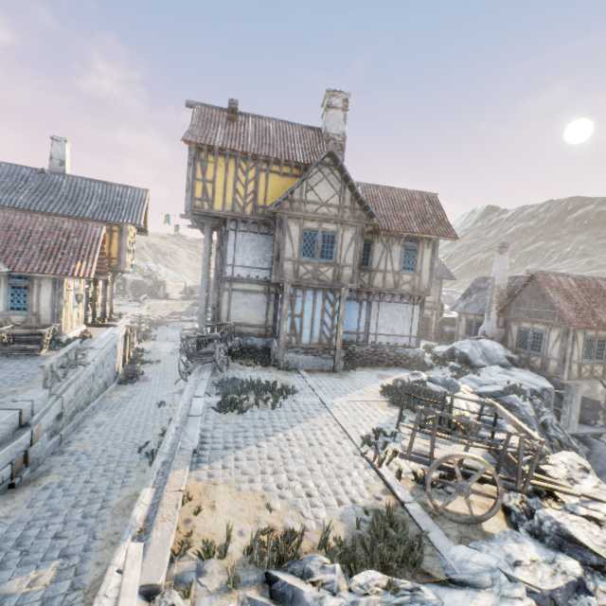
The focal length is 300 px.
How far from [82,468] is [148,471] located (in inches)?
64.1

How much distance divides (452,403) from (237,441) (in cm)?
493

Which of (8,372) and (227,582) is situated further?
(8,372)

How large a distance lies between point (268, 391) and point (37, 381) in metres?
7.46

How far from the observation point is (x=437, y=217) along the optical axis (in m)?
16.6

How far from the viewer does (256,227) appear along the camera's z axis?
15.6 m

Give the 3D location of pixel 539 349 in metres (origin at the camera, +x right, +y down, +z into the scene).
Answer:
(14.03, 2.78, 18.00)

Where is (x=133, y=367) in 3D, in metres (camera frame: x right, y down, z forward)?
(-11.08, 4.25, 19.86)

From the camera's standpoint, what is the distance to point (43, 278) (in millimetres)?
14352

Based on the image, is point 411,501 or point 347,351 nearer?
point 411,501

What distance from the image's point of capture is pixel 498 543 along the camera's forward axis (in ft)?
15.2

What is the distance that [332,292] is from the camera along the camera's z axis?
14.3 metres

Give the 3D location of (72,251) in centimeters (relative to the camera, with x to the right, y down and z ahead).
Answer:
(-1162, -260, 1527)

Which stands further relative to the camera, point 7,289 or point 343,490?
point 7,289

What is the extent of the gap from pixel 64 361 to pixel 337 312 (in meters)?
11.4

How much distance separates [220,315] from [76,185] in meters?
14.6

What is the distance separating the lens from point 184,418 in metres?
7.97

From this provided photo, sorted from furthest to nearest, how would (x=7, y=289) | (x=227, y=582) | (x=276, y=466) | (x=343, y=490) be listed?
(x=7, y=289) > (x=276, y=466) > (x=343, y=490) > (x=227, y=582)

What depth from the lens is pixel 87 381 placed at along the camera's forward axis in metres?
12.0

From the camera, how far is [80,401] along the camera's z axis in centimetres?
1106

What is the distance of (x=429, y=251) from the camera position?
1595 cm

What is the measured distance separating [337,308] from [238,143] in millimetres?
9296

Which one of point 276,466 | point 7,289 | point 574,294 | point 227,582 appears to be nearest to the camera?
point 227,582
